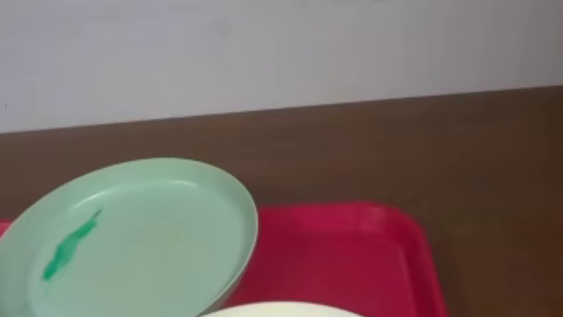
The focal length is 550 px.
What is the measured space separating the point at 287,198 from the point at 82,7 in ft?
1.013

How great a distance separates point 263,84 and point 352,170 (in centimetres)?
17.4

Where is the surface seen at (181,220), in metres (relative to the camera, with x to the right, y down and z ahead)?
(-0.076, 0.047, 0.416)

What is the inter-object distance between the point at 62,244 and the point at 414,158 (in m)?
0.303

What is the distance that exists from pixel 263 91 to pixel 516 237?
1.066 ft

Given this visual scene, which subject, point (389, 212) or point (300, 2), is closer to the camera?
point (389, 212)

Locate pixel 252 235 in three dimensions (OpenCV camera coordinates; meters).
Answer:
(-0.020, 0.053, 0.371)

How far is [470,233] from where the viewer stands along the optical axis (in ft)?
1.275

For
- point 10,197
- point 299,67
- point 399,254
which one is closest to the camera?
point 399,254

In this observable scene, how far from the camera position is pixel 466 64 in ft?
1.928

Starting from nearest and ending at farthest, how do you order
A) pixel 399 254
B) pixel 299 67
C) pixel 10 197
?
pixel 399 254 → pixel 10 197 → pixel 299 67

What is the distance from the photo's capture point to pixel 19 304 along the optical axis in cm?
35.6

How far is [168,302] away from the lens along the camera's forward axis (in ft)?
1.155

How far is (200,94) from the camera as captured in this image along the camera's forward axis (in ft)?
2.020

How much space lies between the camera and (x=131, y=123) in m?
0.631

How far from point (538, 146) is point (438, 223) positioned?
0.153m

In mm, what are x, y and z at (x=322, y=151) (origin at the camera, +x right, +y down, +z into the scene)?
(40, -6, 520)

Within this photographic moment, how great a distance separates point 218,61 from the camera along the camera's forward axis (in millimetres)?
596

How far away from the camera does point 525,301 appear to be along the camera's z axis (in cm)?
32.6

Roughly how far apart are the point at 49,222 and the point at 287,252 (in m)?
0.183

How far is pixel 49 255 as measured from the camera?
1.297ft

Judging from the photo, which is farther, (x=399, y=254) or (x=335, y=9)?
(x=335, y=9)
